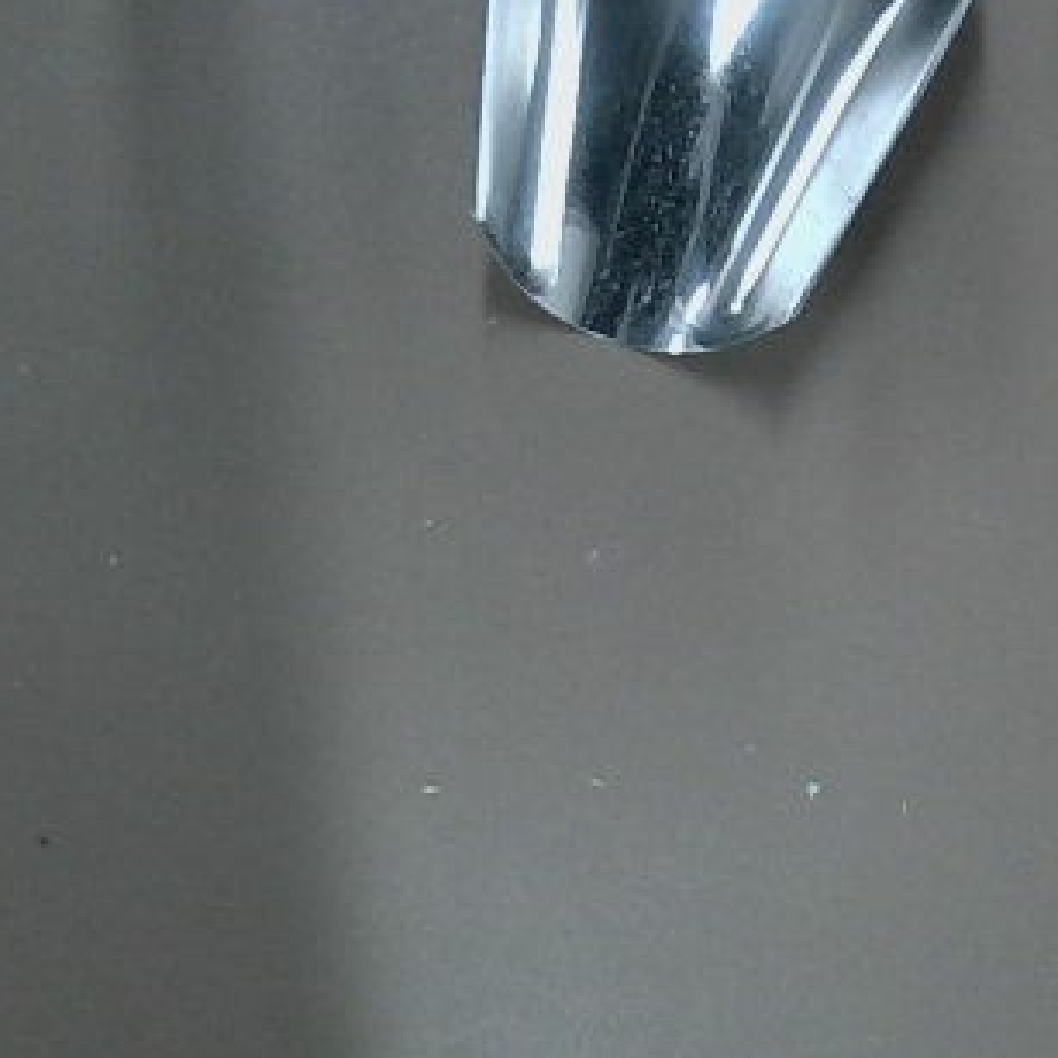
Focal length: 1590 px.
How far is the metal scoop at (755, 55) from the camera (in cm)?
31.2
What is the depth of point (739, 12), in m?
0.312
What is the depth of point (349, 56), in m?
0.333
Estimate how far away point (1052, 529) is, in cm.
34.5
